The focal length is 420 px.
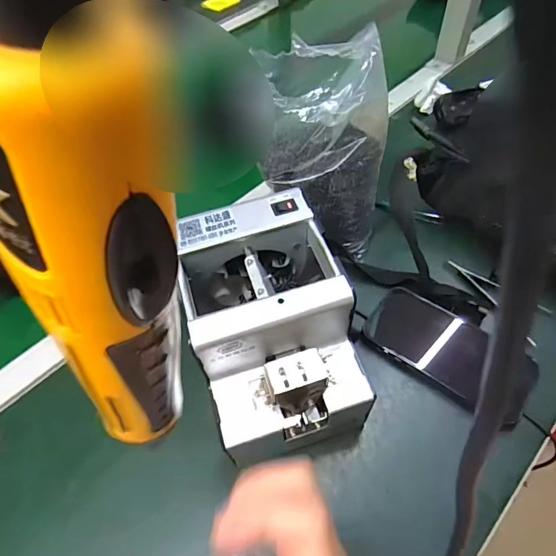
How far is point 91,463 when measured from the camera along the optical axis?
400 mm

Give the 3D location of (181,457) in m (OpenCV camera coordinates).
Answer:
(-0.099, 0.184, 0.426)

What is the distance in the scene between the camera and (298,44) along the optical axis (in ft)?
1.38

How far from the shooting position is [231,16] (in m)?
0.92

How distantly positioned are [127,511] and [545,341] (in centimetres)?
44.6

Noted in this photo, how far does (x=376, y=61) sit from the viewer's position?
399 millimetres

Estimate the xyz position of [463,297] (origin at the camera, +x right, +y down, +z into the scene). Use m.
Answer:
(0.207, 0.022, 0.463)

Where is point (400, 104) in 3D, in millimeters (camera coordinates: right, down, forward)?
(204, -290, 691)

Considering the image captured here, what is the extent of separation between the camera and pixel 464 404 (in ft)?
1.30

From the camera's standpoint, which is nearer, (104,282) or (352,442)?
(104,282)

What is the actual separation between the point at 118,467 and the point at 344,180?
37.4cm

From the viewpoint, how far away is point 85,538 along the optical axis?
381 millimetres

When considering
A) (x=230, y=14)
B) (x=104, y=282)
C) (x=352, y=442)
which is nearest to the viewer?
(x=104, y=282)

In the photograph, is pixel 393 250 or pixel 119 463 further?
pixel 393 250

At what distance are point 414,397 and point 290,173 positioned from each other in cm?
26.4

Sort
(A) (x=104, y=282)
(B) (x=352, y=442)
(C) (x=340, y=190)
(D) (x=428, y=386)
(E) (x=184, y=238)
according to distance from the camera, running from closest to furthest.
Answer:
(A) (x=104, y=282), (E) (x=184, y=238), (B) (x=352, y=442), (D) (x=428, y=386), (C) (x=340, y=190)

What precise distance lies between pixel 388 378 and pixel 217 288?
194 millimetres

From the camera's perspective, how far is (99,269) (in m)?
0.07

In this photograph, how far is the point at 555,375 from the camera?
0.40m

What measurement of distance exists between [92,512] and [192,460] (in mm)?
99

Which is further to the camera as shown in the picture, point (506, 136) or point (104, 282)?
point (506, 136)

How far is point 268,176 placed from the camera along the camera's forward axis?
457 mm

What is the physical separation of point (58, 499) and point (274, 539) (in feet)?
0.99
